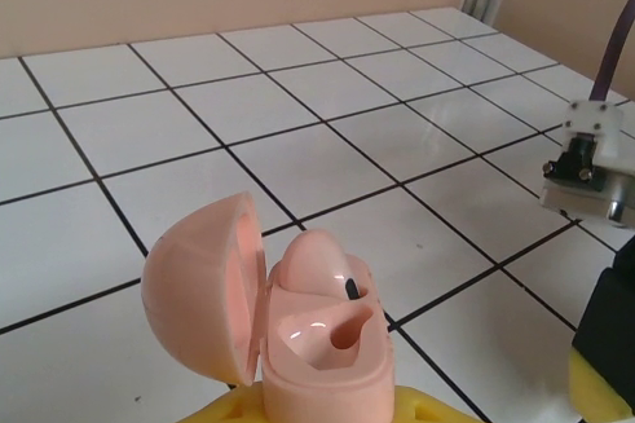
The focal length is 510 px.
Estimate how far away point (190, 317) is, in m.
0.083
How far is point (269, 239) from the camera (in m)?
0.334
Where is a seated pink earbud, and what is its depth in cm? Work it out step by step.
Location: (314, 268)
Opposite edges: (283, 257), (350, 267)
Size in the image = sqrt((350 - 283)^2 + (267 - 257)^2) = 68 px
True size ≈ 1.2 cm
Distance from the camera = focal length * true size / size in the image = 510 * 1.2 / 68 = 9.0 cm
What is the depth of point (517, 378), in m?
0.283
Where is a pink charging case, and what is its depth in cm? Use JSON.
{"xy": [220, 314], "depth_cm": 7.9}
